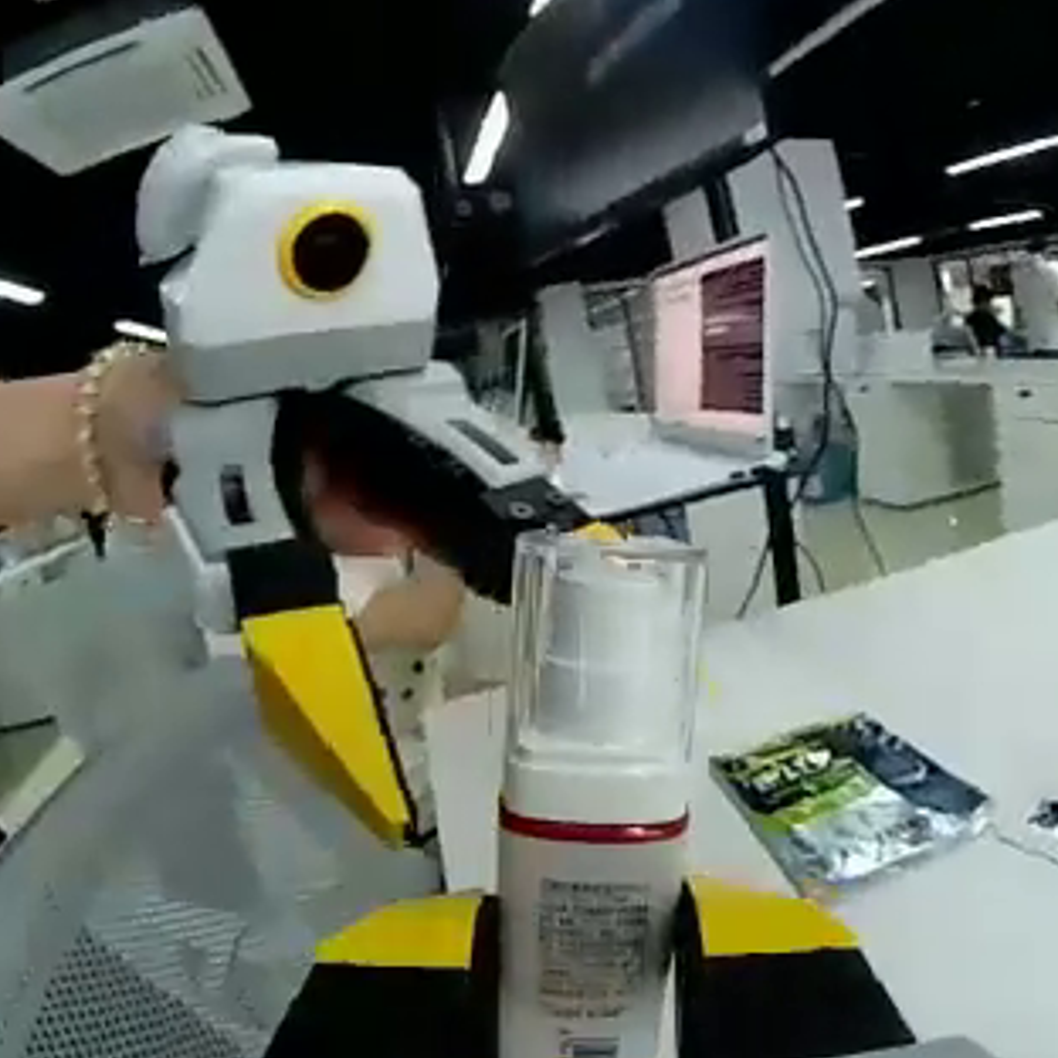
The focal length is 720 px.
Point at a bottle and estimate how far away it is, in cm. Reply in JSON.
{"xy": [605, 615], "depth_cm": 9.5}
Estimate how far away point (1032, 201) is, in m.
4.381
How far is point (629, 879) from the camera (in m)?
0.098
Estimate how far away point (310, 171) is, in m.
0.156
